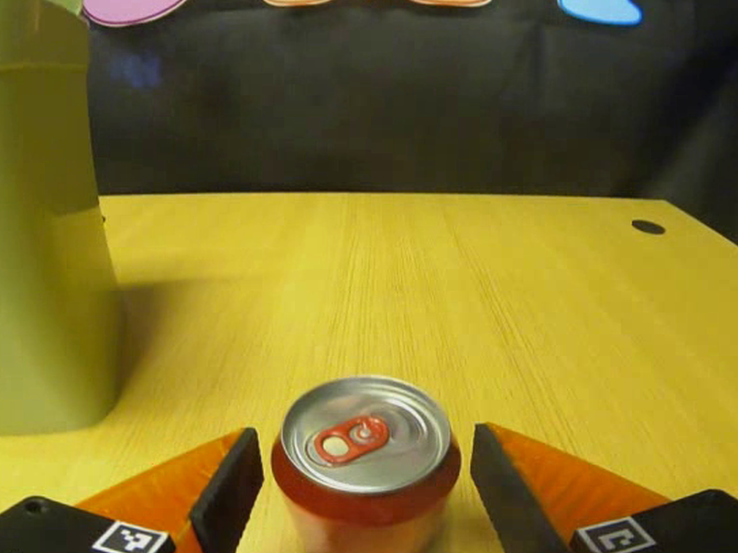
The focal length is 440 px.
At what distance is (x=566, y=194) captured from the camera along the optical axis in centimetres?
70.2

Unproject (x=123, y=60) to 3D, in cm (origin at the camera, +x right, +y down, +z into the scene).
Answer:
(-41.8, -40.3, 55.9)

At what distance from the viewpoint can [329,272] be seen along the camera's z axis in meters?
0.425

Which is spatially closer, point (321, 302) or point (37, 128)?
point (37, 128)

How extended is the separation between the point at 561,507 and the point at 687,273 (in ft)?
1.494

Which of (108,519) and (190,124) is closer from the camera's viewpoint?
(108,519)

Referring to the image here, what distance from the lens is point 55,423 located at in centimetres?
21.1

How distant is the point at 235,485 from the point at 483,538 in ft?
0.441

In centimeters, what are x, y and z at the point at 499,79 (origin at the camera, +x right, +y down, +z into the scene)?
(20.3, -34.2, 58.5)

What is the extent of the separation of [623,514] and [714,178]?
2.478ft

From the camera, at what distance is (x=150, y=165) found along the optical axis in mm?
683

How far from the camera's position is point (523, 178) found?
0.688m

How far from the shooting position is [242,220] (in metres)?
0.543

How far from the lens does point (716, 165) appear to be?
541mm

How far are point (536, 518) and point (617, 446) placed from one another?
185 millimetres

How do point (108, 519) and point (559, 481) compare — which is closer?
point (108, 519)

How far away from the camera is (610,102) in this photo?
0.587 m

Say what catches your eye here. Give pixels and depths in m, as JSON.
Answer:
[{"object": "can", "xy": [364, 473], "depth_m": 0.114}, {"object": "table", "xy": [533, 319], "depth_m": 0.349}]
